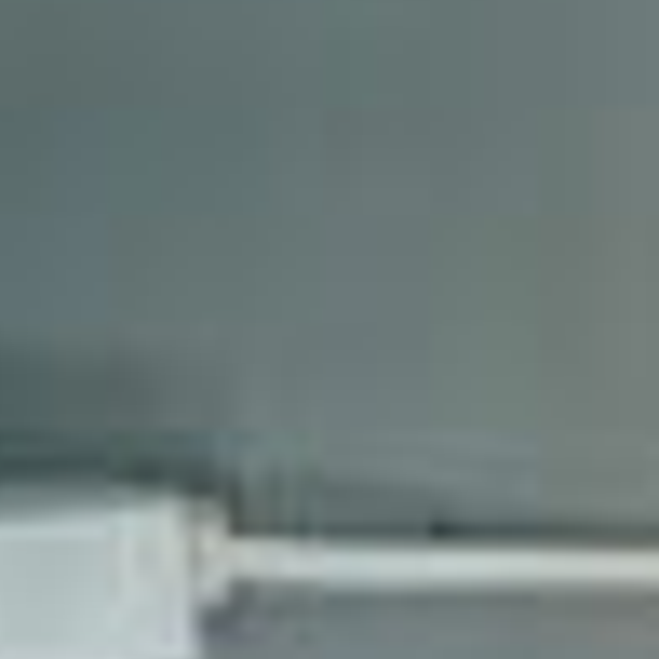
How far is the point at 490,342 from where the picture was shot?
1.090ft

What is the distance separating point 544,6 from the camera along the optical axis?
0.313 metres

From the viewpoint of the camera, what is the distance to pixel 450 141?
0.322m

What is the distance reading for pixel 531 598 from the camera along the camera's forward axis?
348mm

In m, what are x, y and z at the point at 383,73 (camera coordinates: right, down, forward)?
(0.009, -0.040, 0.320)

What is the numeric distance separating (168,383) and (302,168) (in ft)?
0.143

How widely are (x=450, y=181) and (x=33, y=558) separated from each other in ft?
0.292

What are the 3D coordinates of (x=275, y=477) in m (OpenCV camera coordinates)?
(-0.009, 0.025, 0.344)

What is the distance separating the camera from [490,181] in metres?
0.323

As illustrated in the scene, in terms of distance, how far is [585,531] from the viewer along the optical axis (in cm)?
34.1

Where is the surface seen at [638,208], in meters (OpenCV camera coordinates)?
(0.049, -0.019, 0.322)

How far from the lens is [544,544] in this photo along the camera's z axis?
0.342 m

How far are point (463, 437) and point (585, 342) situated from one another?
26 millimetres

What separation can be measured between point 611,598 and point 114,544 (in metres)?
0.085

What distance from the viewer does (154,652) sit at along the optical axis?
1.093 ft

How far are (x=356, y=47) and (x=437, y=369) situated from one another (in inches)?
2.14

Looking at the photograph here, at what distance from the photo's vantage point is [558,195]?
32.3 centimetres
